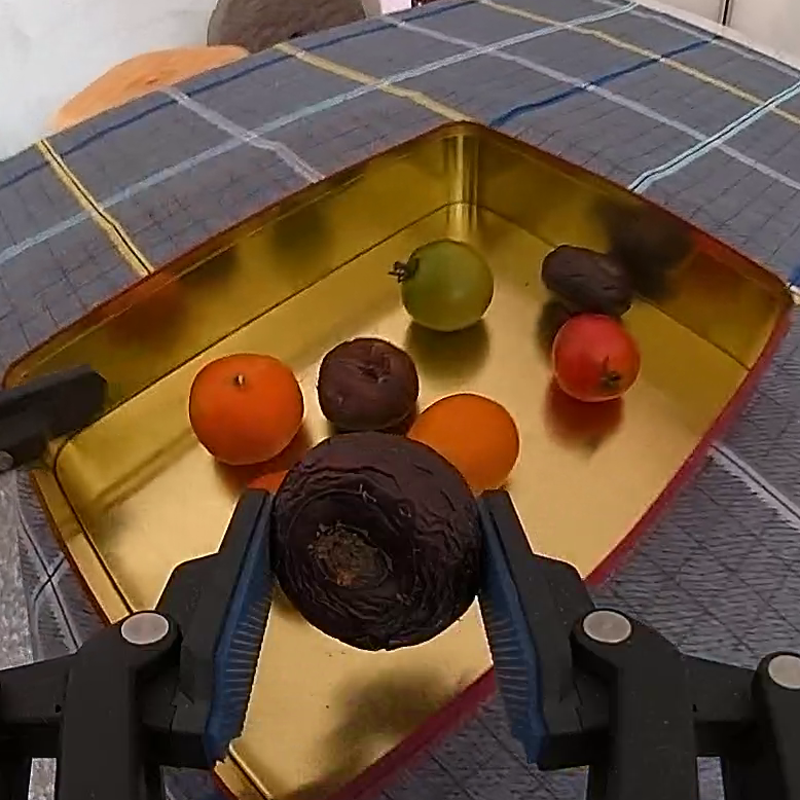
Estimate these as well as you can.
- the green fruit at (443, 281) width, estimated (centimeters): 3.5
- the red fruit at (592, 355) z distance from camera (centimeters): 20.8
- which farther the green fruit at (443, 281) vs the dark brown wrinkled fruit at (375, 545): green fruit
